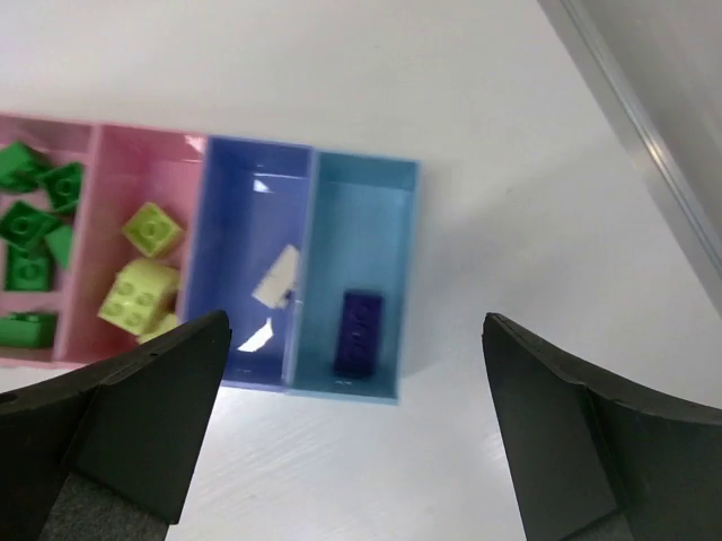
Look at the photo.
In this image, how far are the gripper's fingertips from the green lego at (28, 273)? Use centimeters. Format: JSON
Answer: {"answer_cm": 32.2}
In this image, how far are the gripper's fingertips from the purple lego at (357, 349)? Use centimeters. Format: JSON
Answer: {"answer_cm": 20.6}
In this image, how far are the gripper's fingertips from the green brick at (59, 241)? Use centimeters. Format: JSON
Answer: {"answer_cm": 28.7}
